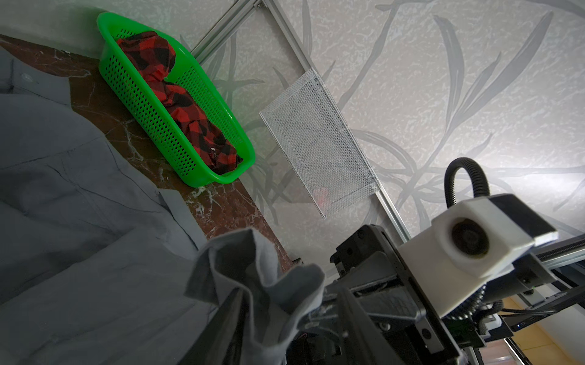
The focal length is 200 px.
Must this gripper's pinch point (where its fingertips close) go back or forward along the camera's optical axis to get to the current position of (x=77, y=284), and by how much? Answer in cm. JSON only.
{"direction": "forward", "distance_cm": 15.9}

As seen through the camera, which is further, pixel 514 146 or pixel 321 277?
pixel 514 146

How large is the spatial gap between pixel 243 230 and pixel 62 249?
0.314 meters

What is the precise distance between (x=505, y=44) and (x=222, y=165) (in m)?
0.781

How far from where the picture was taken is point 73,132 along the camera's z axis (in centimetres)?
28.7

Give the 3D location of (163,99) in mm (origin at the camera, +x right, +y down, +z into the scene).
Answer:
(-289, -174, 461)

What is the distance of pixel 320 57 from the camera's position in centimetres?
60.5

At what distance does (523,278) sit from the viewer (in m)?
0.169

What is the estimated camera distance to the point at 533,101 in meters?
0.543

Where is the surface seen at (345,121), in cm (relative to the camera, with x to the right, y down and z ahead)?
(15.3, -16.0, 58.6)

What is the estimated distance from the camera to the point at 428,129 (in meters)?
0.603

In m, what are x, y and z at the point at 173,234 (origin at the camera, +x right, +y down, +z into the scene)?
(-0.216, 0.089, 0.374)

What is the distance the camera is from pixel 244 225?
59.2 centimetres

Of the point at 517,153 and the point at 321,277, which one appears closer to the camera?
the point at 321,277

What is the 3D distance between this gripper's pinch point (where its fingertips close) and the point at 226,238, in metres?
0.041

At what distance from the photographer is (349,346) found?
7.3cm

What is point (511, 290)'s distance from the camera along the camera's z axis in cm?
17.5

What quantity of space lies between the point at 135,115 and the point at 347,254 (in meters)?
0.488

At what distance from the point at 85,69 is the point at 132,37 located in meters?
0.112

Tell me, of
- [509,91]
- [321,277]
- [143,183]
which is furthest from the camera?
[509,91]

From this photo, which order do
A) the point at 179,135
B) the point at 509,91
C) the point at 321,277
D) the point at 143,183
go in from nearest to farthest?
the point at 321,277
the point at 143,183
the point at 179,135
the point at 509,91

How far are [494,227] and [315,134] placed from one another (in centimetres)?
52.2

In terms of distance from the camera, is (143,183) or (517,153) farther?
(517,153)

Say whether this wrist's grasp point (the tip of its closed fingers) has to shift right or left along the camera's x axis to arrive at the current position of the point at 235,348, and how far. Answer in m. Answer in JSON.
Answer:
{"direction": "left", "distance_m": 0.020}

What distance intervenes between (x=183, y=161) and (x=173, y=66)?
30.1 cm

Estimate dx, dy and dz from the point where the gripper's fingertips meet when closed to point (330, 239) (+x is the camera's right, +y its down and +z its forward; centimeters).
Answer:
(13.9, 14.3, 64.1)

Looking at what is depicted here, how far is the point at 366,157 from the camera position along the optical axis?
653mm
